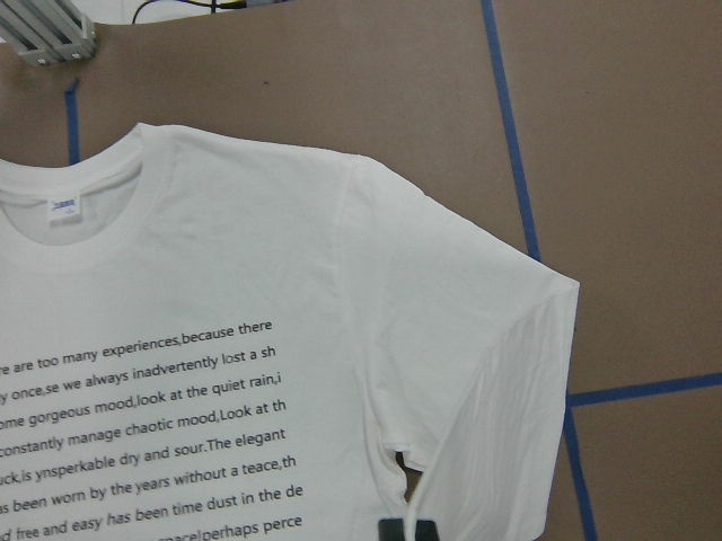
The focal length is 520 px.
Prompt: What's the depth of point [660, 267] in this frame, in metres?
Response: approximately 0.446 m

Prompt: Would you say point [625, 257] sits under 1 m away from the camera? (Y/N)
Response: Y

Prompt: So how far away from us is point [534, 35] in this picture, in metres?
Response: approximately 0.485 m

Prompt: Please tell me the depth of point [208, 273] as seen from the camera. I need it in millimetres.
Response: approximately 461 mm

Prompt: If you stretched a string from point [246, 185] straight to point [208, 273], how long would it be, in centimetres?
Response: approximately 8.6 cm

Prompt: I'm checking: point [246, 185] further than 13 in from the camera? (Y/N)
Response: Y

